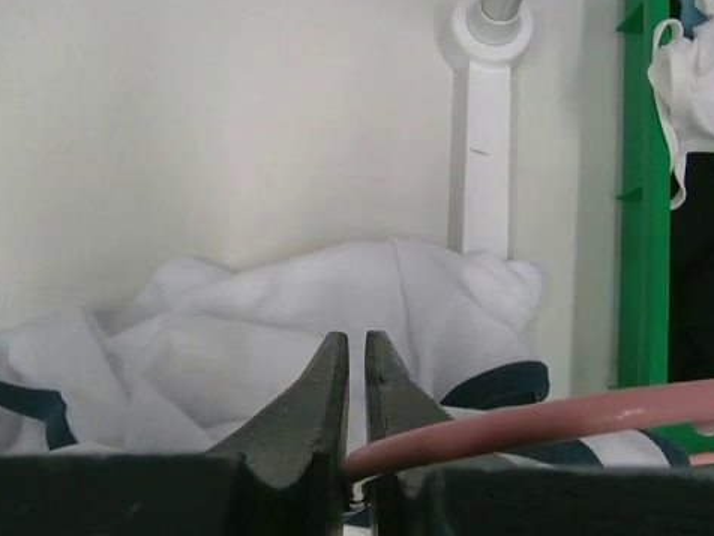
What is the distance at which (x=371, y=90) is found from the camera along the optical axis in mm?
395

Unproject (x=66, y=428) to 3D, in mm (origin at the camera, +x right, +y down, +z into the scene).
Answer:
(-138, 77, 283)

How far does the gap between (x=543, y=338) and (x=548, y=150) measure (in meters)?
0.128

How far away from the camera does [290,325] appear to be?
32.0 centimetres

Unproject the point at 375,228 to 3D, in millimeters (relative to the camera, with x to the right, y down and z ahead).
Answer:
(12, -25, 379)

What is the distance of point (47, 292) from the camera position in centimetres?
35.8

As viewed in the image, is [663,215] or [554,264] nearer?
[663,215]

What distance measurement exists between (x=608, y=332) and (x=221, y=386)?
0.248 meters

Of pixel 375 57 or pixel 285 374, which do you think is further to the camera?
pixel 375 57

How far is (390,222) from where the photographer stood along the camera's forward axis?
38.0cm

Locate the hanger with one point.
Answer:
(599, 418)

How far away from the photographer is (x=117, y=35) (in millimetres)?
388

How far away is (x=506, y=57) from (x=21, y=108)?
312 mm

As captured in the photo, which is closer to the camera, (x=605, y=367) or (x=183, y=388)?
(x=183, y=388)

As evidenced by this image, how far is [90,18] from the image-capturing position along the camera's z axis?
1.276 ft

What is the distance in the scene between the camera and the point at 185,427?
10.80 inches

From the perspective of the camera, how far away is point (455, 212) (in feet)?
1.229

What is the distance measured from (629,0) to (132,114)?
0.352 meters
